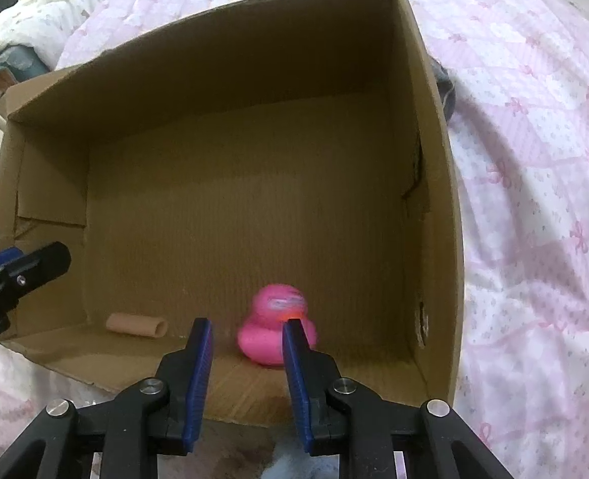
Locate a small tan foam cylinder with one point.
[137, 325]
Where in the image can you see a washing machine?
This image doesn't seem to have a washing machine in it.
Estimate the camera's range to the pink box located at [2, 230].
I can't spot any pink box.
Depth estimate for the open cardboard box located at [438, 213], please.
It's 11 centimeters away.
